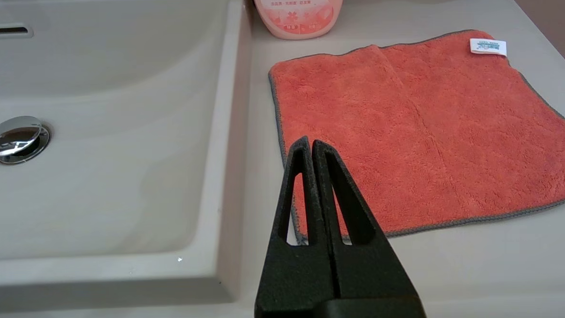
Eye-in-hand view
1. Give me the depth of point (288, 23).
35.2 centimetres
2. Quick one: depth of point (60, 97)?
42.4 centimetres
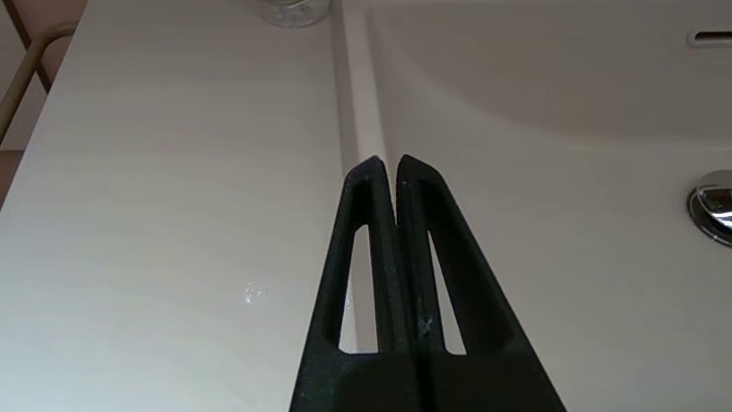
3. Give me the depth of point (560, 244).
44.8 centimetres
4. Quick one: depth of point (577, 93)?
50.2 centimetres
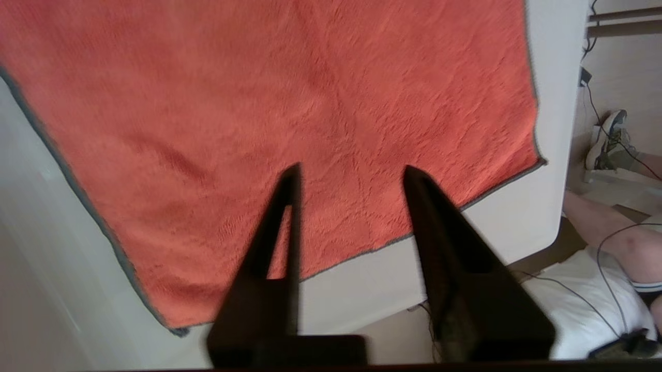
5. Give me the depth of point (80, 252).
16.9 centimetres
6. Quick one: depth of point (245, 154)?
17.3 centimetres
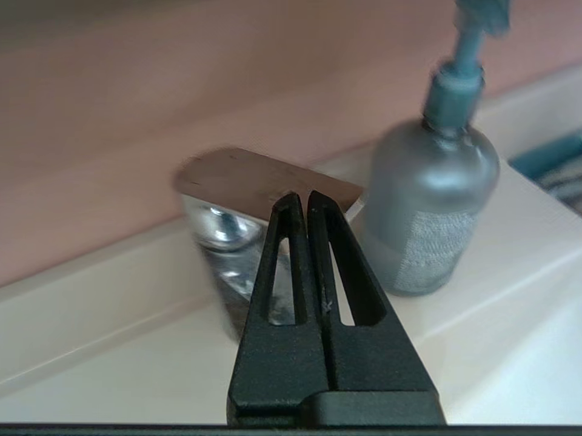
7. Give me the depth of point (154, 366).
31.8 centimetres
8. Quick one: depth of point (213, 138)?
28.2 centimetres
